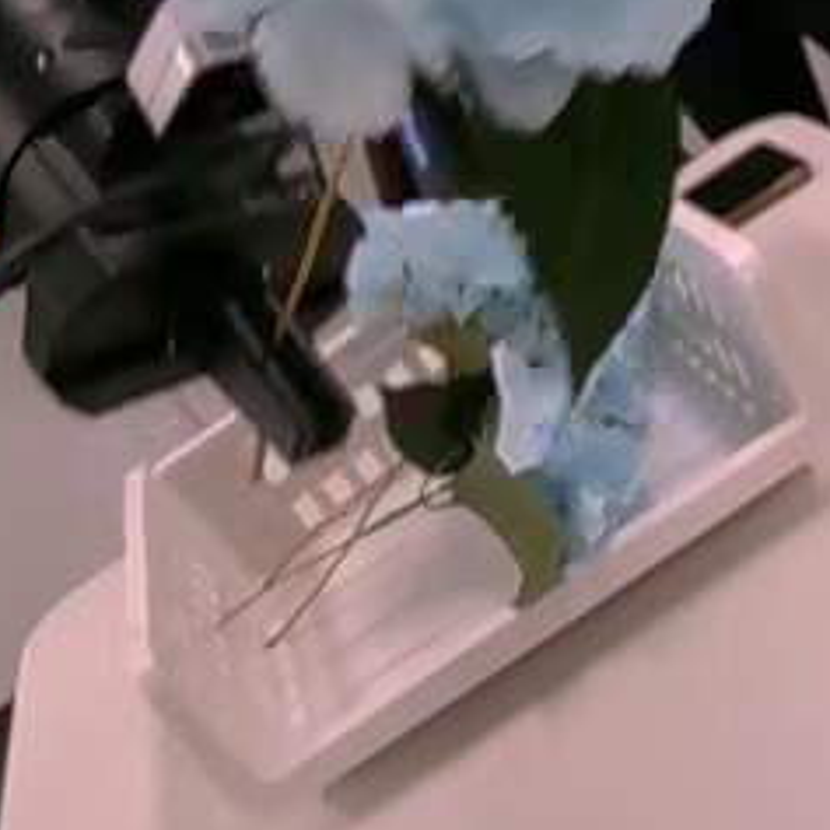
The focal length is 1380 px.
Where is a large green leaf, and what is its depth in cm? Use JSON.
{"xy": [523, 520], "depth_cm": 65.9}
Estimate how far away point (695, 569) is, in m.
0.685
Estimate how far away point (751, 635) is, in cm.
62.6
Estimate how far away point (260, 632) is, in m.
0.851
